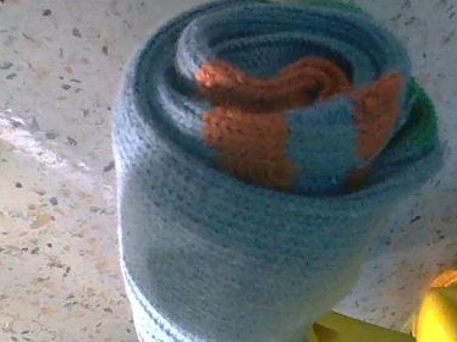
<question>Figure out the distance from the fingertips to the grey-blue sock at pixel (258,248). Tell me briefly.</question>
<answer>Roughly 2.7 cm.</answer>
